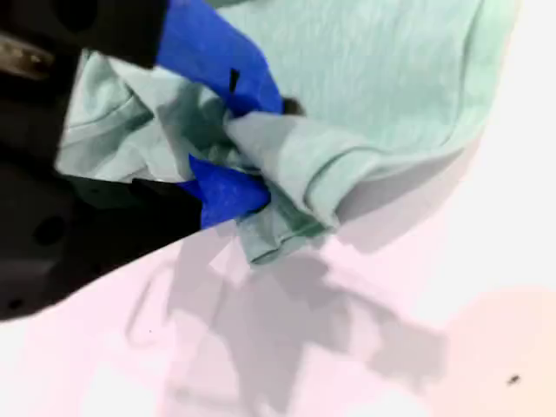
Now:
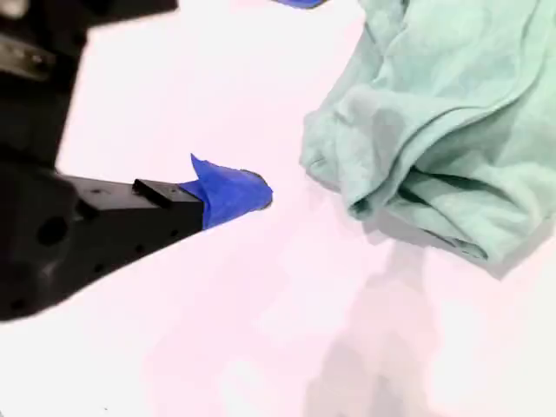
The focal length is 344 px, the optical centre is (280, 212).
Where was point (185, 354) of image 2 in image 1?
out of view
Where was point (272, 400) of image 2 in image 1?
out of view
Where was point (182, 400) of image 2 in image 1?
out of view
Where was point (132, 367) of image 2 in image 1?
out of view
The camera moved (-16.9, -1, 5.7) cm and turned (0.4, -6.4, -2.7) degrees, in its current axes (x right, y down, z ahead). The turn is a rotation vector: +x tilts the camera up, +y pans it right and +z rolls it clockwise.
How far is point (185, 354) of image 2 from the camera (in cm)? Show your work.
In image 1: out of view, so can't triangulate
Depth ≈ 22.4 cm
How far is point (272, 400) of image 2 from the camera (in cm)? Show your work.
In image 1: out of view, so can't triangulate
Depth ≈ 18.6 cm
